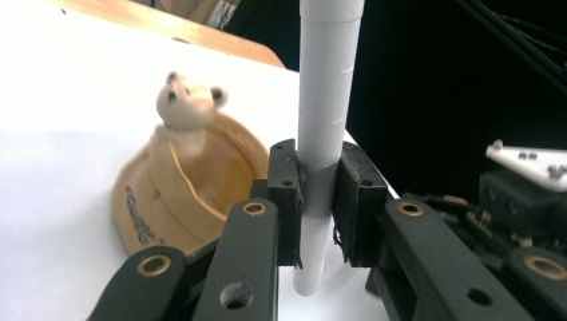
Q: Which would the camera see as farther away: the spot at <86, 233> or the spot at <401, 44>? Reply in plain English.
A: That's the spot at <401, 44>.
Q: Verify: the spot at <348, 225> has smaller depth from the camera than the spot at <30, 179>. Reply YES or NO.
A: YES.
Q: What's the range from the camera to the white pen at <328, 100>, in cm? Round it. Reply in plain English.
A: 8 centimeters or so.
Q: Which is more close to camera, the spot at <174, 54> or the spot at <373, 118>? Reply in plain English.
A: It's the spot at <174, 54>.
